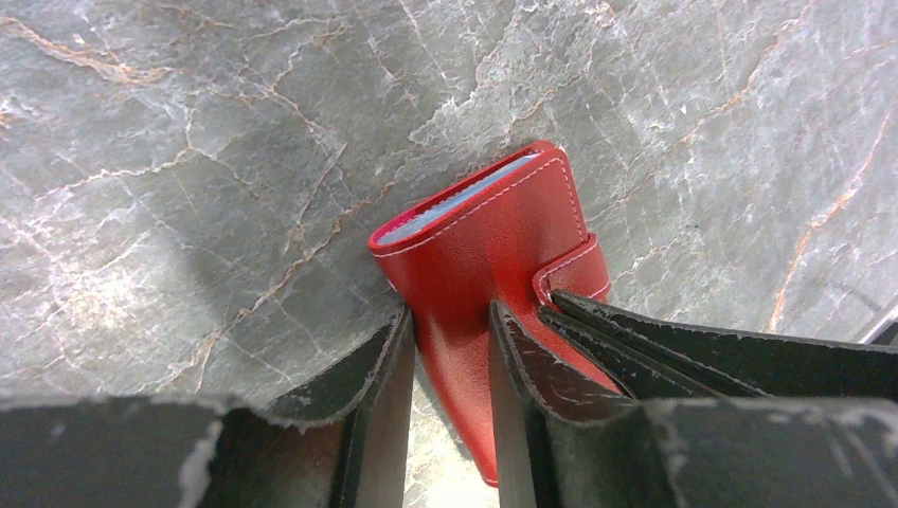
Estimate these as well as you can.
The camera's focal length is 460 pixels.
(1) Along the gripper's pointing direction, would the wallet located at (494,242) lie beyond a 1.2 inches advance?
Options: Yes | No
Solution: No
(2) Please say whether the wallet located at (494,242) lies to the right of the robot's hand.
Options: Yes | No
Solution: Yes
